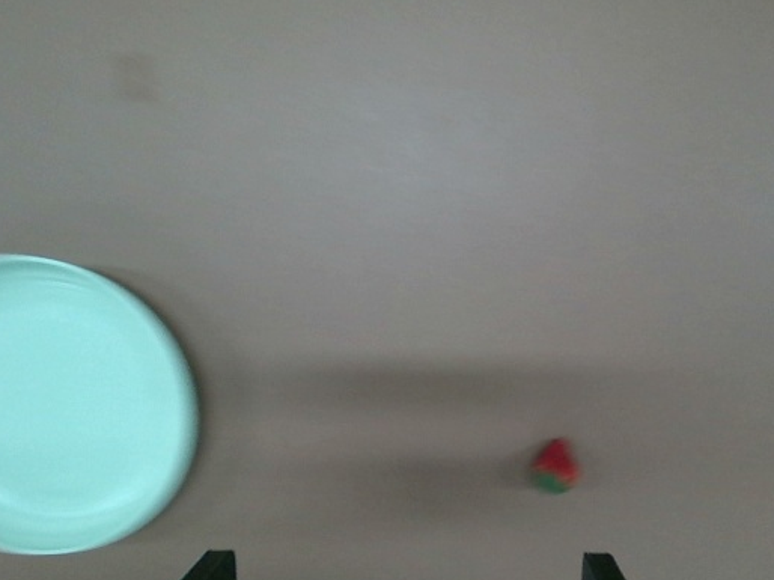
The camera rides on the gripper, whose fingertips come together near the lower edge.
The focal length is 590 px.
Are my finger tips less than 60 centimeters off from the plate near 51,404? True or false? True
